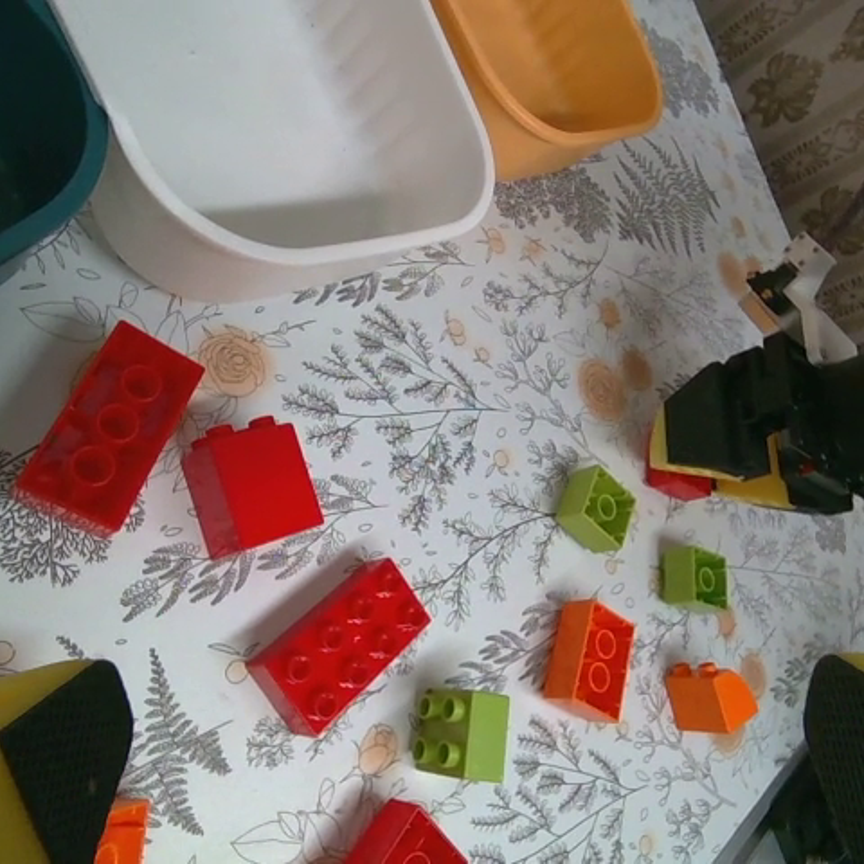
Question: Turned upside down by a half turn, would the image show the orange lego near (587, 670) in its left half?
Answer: yes

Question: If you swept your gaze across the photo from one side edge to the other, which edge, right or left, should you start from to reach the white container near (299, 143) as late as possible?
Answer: right

